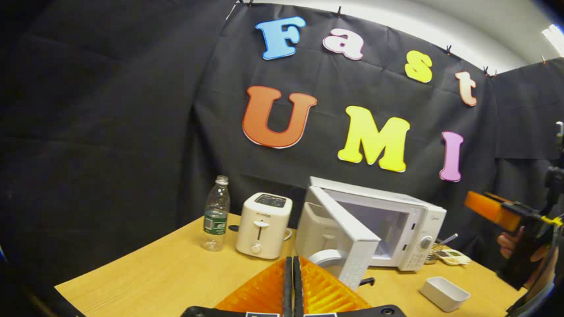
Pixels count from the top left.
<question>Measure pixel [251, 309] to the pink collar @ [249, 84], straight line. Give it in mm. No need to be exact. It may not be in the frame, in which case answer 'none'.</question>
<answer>none</answer>
<question>Give the pixel coordinates of the table. It may not be in the frame, in which case answer 'none'.</question>
<answer>[155, 281]</answer>
<question>Report the depth value at pixel [289, 95]. Give it in mm. No need to be exact.</question>
<answer>904mm</answer>
<question>the depth at pixel [140, 158] (mm)? No need to be exact.</question>
<answer>651mm</answer>
<question>How far is the small white tray from me, looking through this camera (mm)? No need to be exact. It may not be in the frame, in which case answer 'none'.</question>
<answer>274mm</answer>
